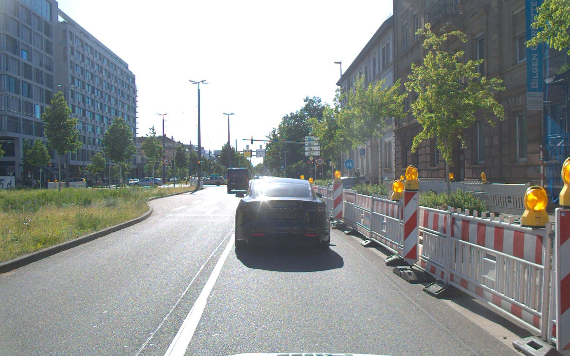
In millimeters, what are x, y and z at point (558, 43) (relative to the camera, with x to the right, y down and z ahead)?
(4533, -2112, 8072)

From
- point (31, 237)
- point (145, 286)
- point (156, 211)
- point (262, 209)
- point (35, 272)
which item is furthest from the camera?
point (156, 211)

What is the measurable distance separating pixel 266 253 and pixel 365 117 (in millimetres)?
18293

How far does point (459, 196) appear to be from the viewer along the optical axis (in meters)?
15.8

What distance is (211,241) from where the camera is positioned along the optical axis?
433 inches

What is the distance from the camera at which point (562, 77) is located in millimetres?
13183

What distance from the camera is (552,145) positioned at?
1377 centimetres

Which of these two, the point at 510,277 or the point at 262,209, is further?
the point at 262,209

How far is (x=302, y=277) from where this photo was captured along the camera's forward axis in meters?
7.33

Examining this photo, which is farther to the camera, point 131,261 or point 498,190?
point 498,190

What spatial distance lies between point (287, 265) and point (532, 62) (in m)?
10.2

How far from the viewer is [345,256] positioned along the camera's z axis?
9186mm

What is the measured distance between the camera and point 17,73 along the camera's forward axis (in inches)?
3148

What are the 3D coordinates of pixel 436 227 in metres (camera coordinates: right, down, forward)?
(2.15, 0.73, 7.00)

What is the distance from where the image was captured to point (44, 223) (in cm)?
1250

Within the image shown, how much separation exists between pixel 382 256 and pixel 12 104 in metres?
84.3

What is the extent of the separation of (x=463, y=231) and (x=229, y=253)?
4.72 meters

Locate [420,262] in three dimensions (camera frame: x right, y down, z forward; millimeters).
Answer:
(2056, 1313, 7511)

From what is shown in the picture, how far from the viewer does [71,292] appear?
620 cm

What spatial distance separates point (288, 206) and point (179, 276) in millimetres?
2550

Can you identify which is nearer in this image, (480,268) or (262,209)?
(480,268)

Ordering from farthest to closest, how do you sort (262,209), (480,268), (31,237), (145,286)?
(31,237)
(262,209)
(145,286)
(480,268)

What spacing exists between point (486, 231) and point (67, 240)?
8.29 metres
